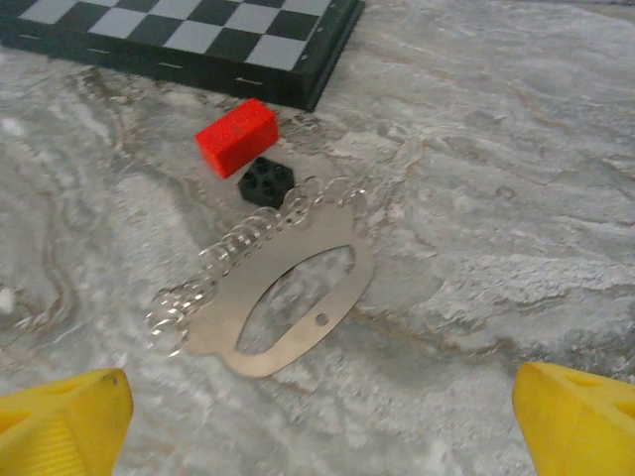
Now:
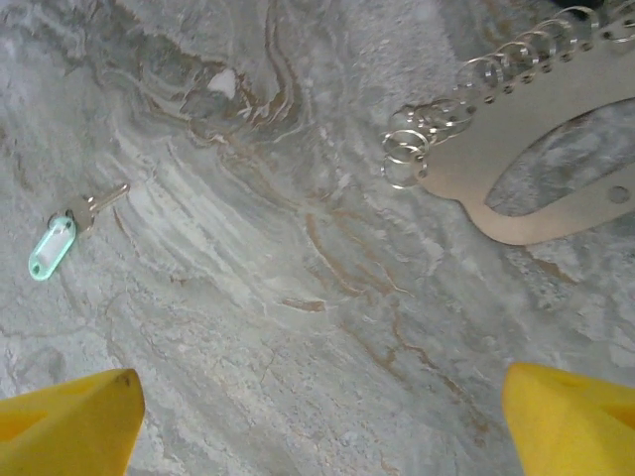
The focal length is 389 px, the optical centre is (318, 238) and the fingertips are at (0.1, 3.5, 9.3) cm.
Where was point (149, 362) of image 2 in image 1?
out of view
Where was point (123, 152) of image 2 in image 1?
out of view
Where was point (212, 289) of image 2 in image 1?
out of view
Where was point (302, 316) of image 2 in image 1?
out of view
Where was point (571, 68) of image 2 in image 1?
[273, 243]
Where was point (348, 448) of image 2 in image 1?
out of view
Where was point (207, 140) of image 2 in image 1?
out of view
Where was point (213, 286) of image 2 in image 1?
out of view
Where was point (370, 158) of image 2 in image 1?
[142, 337]
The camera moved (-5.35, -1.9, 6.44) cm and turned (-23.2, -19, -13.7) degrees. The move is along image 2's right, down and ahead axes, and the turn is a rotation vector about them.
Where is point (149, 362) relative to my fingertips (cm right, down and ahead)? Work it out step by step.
Same point in image 1: out of view, so can't triangulate
Estimated depth ≈ 23.1 cm
Right of the camera ≈ -10.2 cm
Down from the camera ≈ 7.4 cm
From the fingertips = (right, down, depth) − fingertips = (-10.2, 7.4, 23.1) − (0.1, 3.5, 9.3) = (-10.3, 3.9, 13.8) cm
Between the fingers? no
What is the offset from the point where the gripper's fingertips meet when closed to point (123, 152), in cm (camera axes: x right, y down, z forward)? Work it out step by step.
Same point in image 1: out of view, so can't triangulate
Estimated depth ≈ 25.9 cm
Right of the camera = (x − centre x) × depth ÷ focal length = (123 − 318) × 25.9 ÷ 389 = -13.0 cm
Down from the camera = (y − centre y) × depth ÷ focal length = (152 − 238) × 25.9 ÷ 389 = -5.7 cm
From the fingertips = (right, down, depth) − fingertips = (-13.0, -5.7, 25.9) − (0.1, 3.5, 9.3) = (-13.1, -9.2, 16.6) cm
Between the fingers? no
